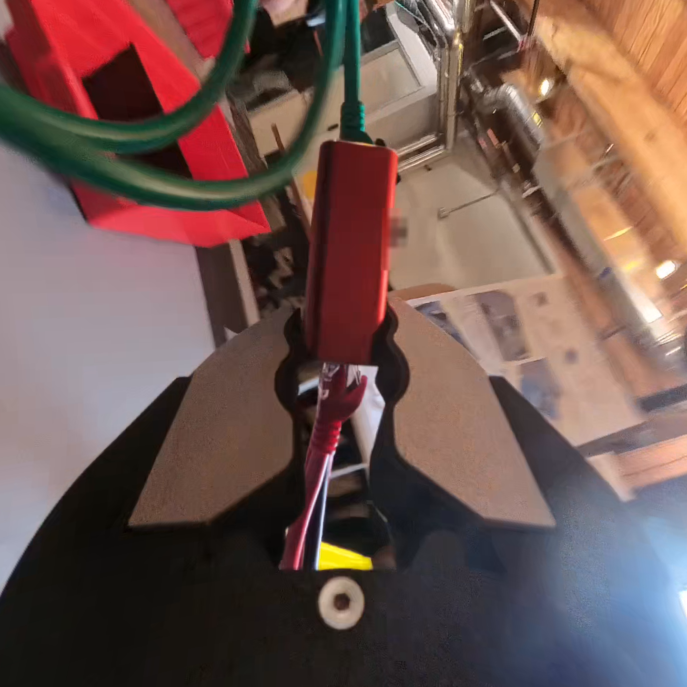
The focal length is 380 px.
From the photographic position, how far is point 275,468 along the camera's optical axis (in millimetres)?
72

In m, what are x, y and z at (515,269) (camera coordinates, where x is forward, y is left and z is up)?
(4.747, -2.142, 0.917)

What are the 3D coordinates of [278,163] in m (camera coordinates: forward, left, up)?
(0.102, 0.017, 0.049)

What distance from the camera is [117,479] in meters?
0.070

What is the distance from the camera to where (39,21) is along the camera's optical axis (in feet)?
1.030

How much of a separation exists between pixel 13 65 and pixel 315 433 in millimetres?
455

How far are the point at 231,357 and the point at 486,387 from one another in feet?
0.210

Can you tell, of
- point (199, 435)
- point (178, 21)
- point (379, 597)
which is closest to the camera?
point (379, 597)

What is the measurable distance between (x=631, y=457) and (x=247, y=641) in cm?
304.6

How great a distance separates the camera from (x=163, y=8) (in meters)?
0.665

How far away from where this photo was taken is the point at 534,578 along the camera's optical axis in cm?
5.6

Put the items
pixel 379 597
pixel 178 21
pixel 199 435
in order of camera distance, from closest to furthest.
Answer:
pixel 379 597, pixel 199 435, pixel 178 21

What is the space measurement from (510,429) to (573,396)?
624mm

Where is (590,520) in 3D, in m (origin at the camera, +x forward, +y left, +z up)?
(0.064, -0.041, -0.029)

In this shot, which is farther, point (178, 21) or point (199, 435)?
point (178, 21)

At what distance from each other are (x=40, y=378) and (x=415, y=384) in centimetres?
28.1

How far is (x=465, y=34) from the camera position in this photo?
395.3 cm

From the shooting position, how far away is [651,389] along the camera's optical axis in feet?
13.473

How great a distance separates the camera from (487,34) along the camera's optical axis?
166.37 inches

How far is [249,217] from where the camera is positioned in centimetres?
60.7

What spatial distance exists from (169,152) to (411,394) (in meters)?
0.455

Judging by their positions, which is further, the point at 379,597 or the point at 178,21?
the point at 178,21
